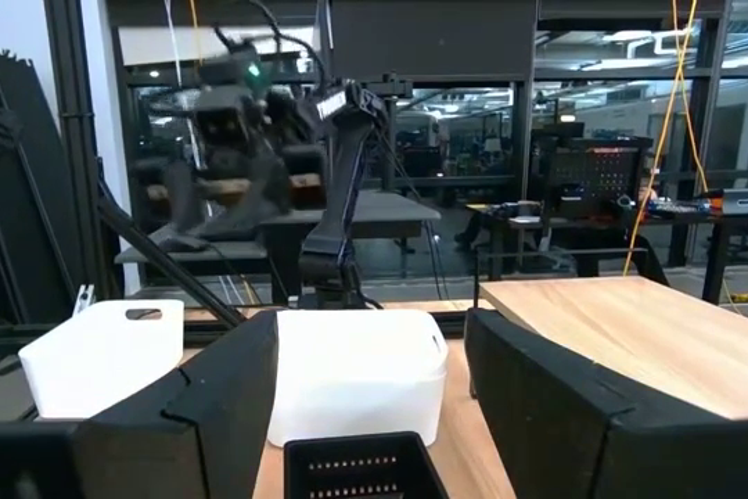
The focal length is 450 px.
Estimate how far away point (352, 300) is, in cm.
70.5
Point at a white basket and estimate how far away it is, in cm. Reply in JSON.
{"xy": [362, 358], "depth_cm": 53.3}
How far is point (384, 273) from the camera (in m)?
3.552
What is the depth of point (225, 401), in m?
0.066
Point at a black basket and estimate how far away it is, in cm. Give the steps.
Pixel: (374, 466)
Edges: (284, 465), (431, 465)
Span in pixels = 431 − 284 = 147 px
Real span ≈ 11.4 cm
Distance from the camera = focal length × real span / span in pixels = 450 × 11.4 / 147 = 34.9 cm
